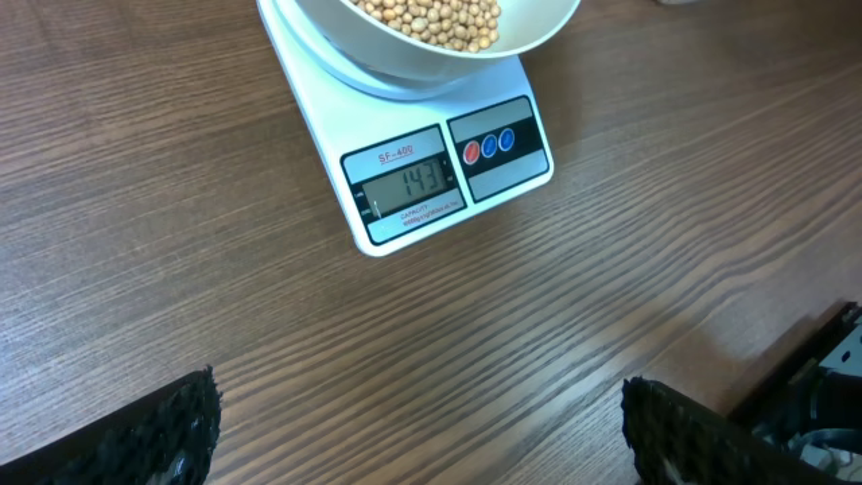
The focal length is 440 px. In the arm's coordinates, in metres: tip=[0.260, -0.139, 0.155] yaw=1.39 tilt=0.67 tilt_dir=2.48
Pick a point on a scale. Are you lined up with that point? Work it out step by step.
Scale: at (433, 148)
Going straight down, the gripper lands at: (327, 336)
Error right in the image ≈ 0.057 m
Error up in the image ≈ 0.113 m
Image right, in the arm's axes = (cos(yaw), sin(yaw)) = (cos(1.39), sin(1.39)) = (0.180, 0.984)
Image up, in the arm's axes = (-sin(yaw), cos(yaw)) = (-0.984, 0.180)
Move = error right × image right + error up × image up = 0.057 × (0.180, 0.984) + 0.113 × (-0.984, 0.180) = (-0.101, 0.076) m
New position = tip + move = (0.260, -0.139) + (-0.101, 0.076) = (0.159, -0.063) m
Length of the move = √((-0.101)² + 0.076²) = 0.126 m
Lined up (within 0.02 m)? 0.126 ≥ 0.02, so no
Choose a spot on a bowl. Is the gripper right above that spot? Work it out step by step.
Bowl: at (381, 49)
Going straight down, the gripper lands at: (327, 336)
Error right in the image ≈ 0.008 m
Error up in the image ≈ 0.131 m
Image right, in the arm's axes = (cos(yaw), sin(yaw)) = (cos(1.39), sin(1.39)) = (0.180, 0.984)
Image up, in the arm's axes = (-sin(yaw), cos(yaw)) = (-0.984, 0.180)
Move = error right × image right + error up × image up = 0.008 × (0.180, 0.984) + 0.131 × (-0.984, 0.180) = (-0.127, 0.031) m
New position = tip + move = (0.260, -0.139) + (-0.127, 0.031) = (0.133, -0.108) m
Length of the move = √((-0.127)² + 0.031²) = 0.131 m
Lined up (within 0.02 m)? 0.131 ≥ 0.02, so no
